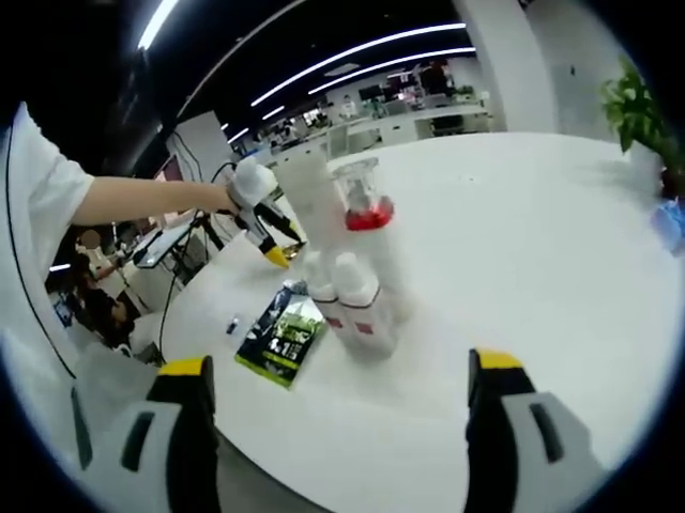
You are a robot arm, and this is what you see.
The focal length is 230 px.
distance from the spot at pixel (283, 324) to the spot at pixel (201, 374) (cm)? Just the number.
21.6

Please determine whether the spot at pixel (201, 374) is closer to the camera than the spot at pixel (362, 268). Reply YES or NO.
YES

Let me know the depth of the spot at pixel (373, 136). In cm, please. Just the number.
359.2

i need the depth for the spot at pixel (457, 399)
In cm, please. Just the number.
14.0

Estimate the true distance between the spot at pixel (362, 268) and the spot at pixel (373, 136). In cm, please. Just the number.
409.0

